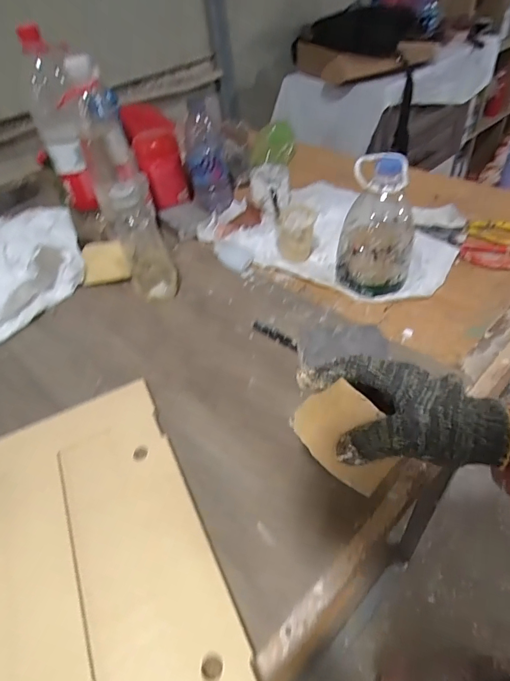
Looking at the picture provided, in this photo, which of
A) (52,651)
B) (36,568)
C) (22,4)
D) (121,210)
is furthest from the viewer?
(22,4)

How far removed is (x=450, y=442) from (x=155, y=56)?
1.485 m

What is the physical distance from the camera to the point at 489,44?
1.428 metres

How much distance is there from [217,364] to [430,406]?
270 millimetres

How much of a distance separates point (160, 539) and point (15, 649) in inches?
4.79

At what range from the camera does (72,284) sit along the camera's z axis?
64.3cm

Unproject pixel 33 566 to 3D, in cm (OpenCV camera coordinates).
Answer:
(-18.5, 18.8, 34.0)

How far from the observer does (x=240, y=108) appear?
140.2 centimetres

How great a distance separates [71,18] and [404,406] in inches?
61.01

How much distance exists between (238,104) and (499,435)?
1427 millimetres

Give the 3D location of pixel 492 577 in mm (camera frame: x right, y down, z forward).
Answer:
(591, 588, 1013)

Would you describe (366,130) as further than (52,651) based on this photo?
Yes

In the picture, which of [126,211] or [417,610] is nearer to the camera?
[126,211]

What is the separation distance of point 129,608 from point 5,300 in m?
0.462

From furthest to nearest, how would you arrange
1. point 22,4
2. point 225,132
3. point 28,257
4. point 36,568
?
point 22,4 → point 225,132 → point 28,257 → point 36,568

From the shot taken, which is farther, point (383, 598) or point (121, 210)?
point (383, 598)

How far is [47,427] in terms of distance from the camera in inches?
17.61

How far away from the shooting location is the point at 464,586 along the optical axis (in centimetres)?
101.1

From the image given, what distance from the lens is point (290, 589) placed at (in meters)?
0.327

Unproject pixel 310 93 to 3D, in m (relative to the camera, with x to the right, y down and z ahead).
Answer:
(0.177, -0.792, 1.304)

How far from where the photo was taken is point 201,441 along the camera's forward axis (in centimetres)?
42.5

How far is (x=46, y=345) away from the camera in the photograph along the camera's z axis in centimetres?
54.5

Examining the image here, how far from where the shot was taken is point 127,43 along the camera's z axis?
1.277m
